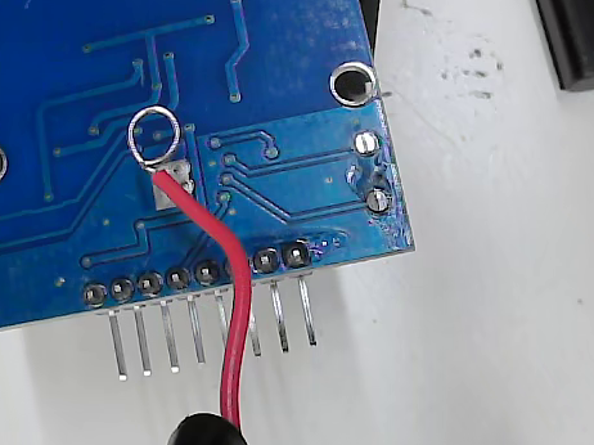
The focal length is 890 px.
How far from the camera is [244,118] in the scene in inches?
6.16

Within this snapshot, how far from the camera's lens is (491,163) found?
236mm

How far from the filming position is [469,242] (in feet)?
0.766

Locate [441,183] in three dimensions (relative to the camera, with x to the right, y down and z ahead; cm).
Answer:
(3.9, -1.1, 23.6)

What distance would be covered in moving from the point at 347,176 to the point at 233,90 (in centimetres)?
2.6

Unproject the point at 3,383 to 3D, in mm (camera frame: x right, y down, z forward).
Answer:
(-84, 45, 236)

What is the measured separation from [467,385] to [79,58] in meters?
0.132

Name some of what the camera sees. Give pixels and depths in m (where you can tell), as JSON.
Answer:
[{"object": "ring terminal", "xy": [152, 136]}, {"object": "red wire", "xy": [242, 291]}, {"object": "board", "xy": [71, 16], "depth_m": 0.160}]

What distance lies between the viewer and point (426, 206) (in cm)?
23.6

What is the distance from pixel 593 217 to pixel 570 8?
0.192ft

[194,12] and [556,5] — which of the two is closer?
[194,12]

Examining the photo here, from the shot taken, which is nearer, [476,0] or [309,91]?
[309,91]

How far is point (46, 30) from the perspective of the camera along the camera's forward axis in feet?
0.525

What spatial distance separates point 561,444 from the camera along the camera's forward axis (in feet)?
0.733

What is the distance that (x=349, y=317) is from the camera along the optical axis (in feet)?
0.764

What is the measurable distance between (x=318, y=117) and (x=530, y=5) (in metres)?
0.116

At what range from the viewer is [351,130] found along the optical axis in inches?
6.14
